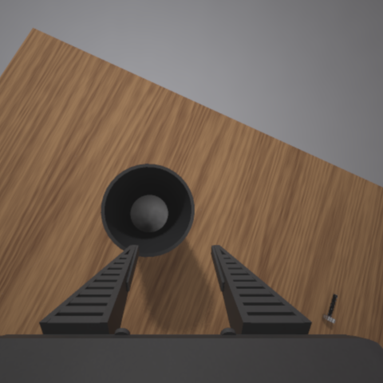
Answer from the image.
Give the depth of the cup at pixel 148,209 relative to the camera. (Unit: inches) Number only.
10.6
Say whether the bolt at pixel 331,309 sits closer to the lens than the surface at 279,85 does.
Yes
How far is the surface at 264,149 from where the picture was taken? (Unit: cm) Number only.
32.5
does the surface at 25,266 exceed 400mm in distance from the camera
No
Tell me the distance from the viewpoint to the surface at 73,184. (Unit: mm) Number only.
257
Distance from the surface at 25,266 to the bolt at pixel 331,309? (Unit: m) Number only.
0.413
